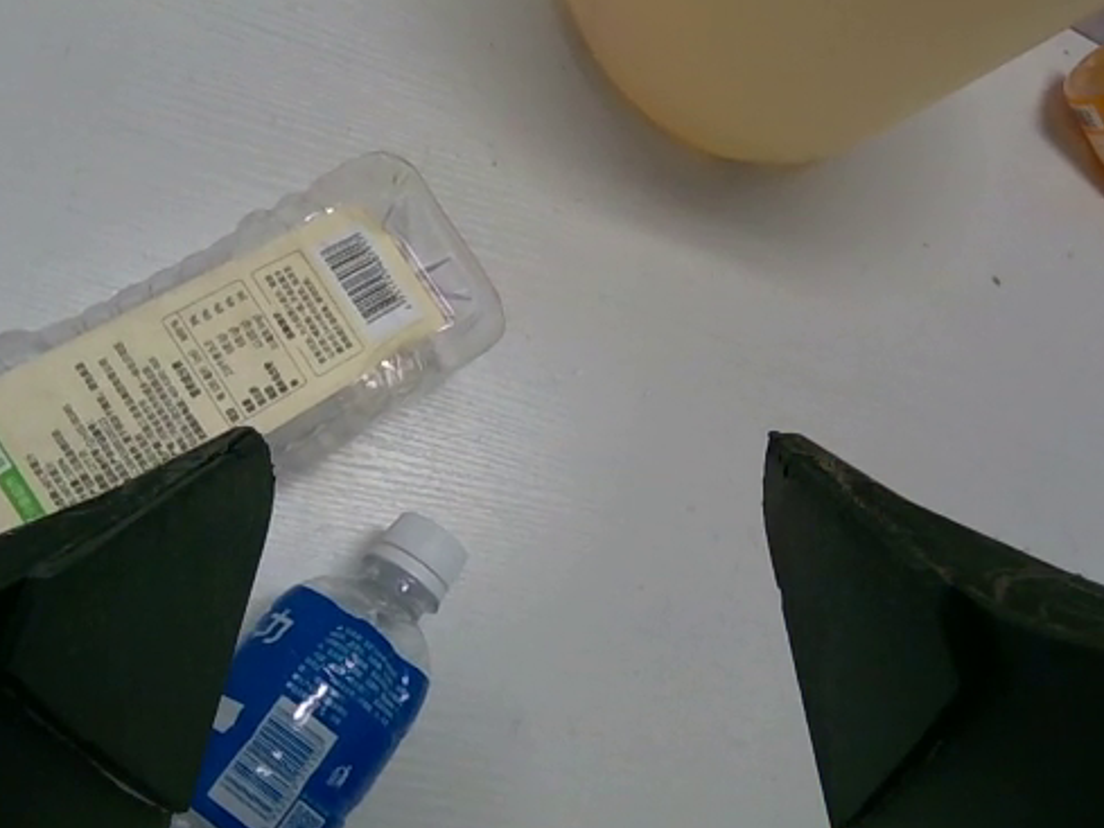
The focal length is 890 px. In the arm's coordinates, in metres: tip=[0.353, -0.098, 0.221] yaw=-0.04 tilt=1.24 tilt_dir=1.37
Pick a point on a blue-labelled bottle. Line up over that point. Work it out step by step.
Blue-labelled bottle: at (328, 682)
Spot straight below the gripper: (297, 554)
Gap right in the image ≈ 0.004 m
Gap up in the image ≈ -0.043 m
Image right, in the arm's axes = (cos(yaw), sin(yaw)) = (cos(-0.04), sin(-0.04)) = (0.999, -0.040)
Image up, in the arm's axes = (-sin(yaw), cos(yaw)) = (0.040, 0.999)
Move = gap right × image right + gap up × image up = 0.004 × (0.999, -0.040) + (-0.043) × (0.040, 0.999) = (0.002, -0.043) m
New position = tip + move = (0.353, -0.098) + (0.002, -0.043) = (0.355, -0.141) m
Length of the move = √(0.002² + (-0.043)²) = 0.043 m
Lined up before the move (within 0.02 m)? 0.043 ≥ 0.02, so no
